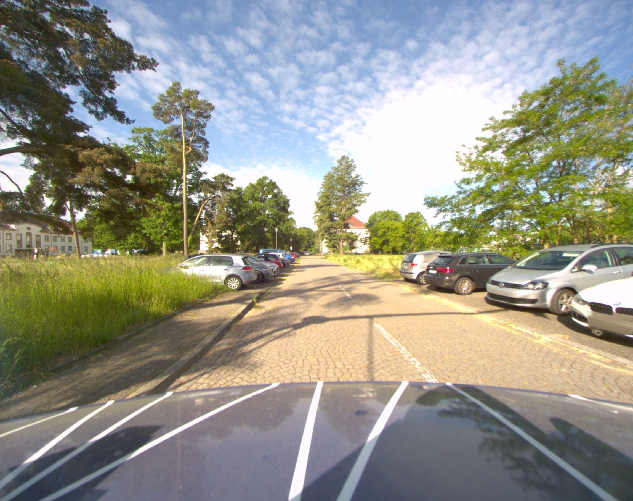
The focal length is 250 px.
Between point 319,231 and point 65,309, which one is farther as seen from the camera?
point 319,231

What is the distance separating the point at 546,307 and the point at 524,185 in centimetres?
871

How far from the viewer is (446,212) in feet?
47.2

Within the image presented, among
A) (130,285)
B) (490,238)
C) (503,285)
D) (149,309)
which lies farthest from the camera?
(490,238)

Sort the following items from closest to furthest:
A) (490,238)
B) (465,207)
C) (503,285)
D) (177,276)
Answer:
(503,285), (177,276), (490,238), (465,207)

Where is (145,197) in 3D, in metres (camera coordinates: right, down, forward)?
(-7.34, -2.25, 11.03)

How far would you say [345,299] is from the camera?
8355mm

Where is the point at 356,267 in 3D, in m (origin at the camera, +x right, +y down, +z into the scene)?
(3.62, 1.56, 22.69)

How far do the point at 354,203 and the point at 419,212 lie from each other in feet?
57.1

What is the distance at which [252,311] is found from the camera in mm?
7307

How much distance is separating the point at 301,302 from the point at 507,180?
1255cm

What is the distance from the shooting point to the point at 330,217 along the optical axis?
2962 inches

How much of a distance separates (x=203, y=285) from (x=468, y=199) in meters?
14.4

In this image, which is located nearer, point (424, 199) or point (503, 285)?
point (503, 285)

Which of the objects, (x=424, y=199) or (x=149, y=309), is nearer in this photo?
(x=149, y=309)

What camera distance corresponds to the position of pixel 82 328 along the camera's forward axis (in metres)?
4.22

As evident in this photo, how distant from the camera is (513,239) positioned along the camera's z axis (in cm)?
1255

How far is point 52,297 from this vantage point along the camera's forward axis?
13.9ft

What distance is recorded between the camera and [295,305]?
25.8 feet

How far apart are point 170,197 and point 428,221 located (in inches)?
2432

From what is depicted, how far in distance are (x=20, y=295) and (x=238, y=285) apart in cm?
624

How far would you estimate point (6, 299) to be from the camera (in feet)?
11.8

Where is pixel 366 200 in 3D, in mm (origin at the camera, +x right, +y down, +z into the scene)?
(13892, -13792, 69838)
